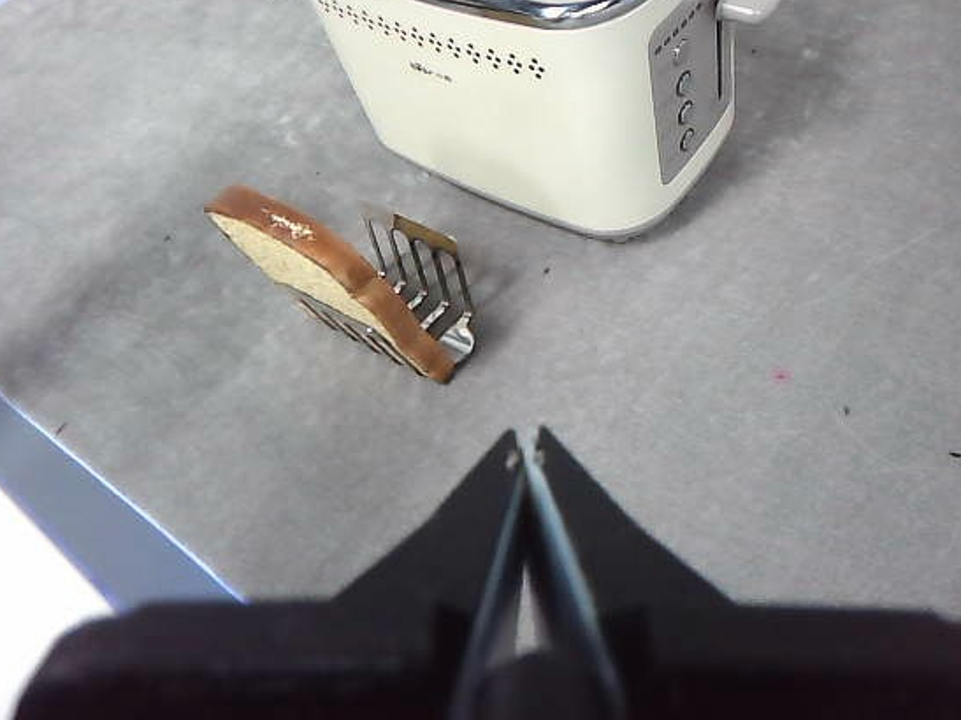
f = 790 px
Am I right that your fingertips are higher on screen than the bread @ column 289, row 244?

no

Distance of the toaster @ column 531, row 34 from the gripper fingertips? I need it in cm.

29.3

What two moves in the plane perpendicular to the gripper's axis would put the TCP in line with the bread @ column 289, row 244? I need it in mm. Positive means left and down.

[103, 32]

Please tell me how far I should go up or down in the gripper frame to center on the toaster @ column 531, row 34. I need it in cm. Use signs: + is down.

-5.2

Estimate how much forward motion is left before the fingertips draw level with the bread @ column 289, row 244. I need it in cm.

22.4

